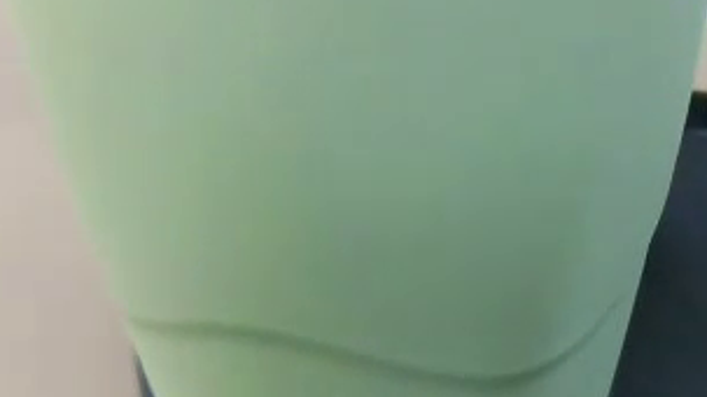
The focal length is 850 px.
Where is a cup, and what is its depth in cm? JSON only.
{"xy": [362, 33], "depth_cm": 6.1}
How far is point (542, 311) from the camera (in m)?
0.088
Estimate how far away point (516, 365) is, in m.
0.092
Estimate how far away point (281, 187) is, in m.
0.071
